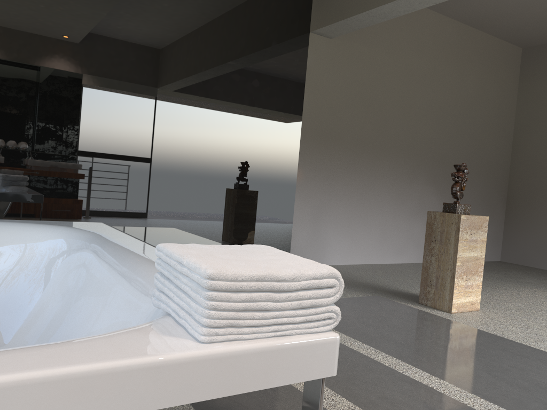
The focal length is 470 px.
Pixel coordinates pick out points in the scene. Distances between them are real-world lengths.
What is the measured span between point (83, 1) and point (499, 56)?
5.30 metres

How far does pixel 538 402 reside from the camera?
6.31ft

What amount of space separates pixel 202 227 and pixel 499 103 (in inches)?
181

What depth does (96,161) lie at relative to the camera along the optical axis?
12.0 ft

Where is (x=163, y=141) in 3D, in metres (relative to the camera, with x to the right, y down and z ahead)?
(-0.91, -0.49, 3.93)

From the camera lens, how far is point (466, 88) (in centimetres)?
602

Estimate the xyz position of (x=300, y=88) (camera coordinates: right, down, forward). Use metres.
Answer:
(0.26, -1.09, 4.63)

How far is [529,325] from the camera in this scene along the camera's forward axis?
3.18 m

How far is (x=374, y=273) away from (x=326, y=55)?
2.24 metres

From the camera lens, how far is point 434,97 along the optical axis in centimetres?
570

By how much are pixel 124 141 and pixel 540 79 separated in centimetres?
558

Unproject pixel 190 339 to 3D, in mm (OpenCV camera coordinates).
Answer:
(-144, 243, 823)

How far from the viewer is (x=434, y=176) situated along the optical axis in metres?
5.81

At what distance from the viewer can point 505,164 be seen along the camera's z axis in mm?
6603

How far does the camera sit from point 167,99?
12.8 ft

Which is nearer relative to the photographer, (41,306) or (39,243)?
(41,306)

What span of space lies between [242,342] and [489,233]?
6.44 m

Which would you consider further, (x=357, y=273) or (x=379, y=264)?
(x=379, y=264)

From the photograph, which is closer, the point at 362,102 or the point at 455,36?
the point at 362,102

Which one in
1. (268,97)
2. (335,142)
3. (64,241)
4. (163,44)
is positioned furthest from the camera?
(335,142)

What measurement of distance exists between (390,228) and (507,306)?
1.87 m

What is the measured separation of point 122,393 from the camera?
0.70 m

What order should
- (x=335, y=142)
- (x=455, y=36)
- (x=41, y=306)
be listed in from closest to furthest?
(x=41, y=306)
(x=335, y=142)
(x=455, y=36)
